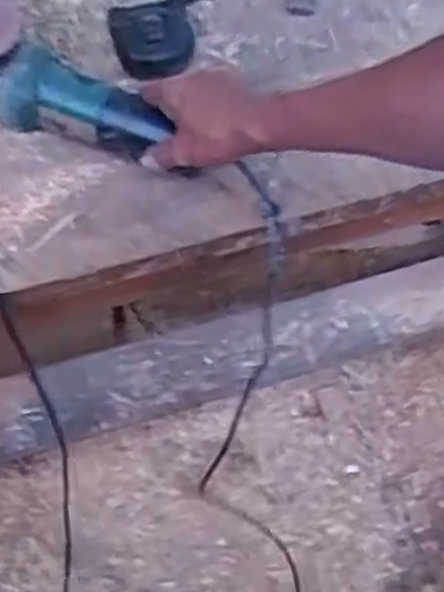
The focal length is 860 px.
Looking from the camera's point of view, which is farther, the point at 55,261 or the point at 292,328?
the point at 292,328

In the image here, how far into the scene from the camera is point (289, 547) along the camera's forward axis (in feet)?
4.732

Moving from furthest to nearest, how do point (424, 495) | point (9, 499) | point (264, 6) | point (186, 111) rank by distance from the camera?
point (424, 495), point (9, 499), point (264, 6), point (186, 111)

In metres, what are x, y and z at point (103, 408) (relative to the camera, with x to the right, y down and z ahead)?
(-0.161, 0.153, 1.156)

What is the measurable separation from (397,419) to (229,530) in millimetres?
350

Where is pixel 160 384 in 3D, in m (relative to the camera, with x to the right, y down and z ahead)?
(-0.086, 0.123, 1.183)

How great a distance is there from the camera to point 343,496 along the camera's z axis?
1.475m

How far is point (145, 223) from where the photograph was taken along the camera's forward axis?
843 millimetres

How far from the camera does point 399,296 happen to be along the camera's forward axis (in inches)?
50.09

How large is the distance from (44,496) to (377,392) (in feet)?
1.965

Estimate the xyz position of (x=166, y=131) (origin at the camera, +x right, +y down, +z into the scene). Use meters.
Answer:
(-0.054, -0.159, 0.827)

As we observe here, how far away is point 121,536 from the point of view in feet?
4.751

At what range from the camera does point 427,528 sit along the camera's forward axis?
4.781ft

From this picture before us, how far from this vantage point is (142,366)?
3.898 feet

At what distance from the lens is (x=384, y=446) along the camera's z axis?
1.504m

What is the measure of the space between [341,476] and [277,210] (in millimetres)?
762

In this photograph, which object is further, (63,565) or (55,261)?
(63,565)

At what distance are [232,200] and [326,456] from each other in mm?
765

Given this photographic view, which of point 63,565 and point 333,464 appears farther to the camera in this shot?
point 333,464

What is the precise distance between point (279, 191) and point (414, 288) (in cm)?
48.1

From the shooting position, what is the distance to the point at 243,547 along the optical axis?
1.479 meters

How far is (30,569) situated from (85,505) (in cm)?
17.7

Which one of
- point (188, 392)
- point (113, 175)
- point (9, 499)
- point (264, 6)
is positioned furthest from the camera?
point (9, 499)
